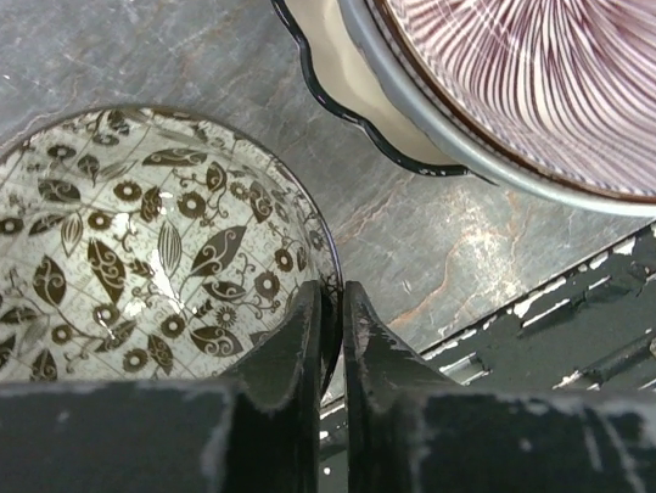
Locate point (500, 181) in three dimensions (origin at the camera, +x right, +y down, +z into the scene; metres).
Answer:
(0.031, -0.012, 0.085)

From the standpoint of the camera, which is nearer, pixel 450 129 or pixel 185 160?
pixel 450 129

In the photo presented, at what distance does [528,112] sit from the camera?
0.103m

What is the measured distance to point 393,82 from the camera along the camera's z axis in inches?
2.97

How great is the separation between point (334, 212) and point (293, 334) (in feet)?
0.321

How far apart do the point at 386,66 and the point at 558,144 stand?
0.040 m

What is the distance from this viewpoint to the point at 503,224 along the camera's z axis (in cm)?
19.3

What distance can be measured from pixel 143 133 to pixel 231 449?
0.139m

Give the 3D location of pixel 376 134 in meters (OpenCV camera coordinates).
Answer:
(0.015, -0.035, 0.147)

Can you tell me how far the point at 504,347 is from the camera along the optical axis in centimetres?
19.8

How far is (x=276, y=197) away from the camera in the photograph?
0.546 feet

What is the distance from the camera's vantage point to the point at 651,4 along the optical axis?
0.353ft

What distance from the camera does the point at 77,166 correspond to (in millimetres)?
162

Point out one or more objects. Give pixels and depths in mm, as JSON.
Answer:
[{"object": "leaf bowl", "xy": [127, 244], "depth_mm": 185}]

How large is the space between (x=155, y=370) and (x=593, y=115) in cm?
17.3

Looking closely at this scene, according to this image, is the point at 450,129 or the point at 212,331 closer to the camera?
the point at 450,129

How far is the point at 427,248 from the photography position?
19.4cm

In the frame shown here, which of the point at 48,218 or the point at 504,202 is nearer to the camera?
the point at 48,218
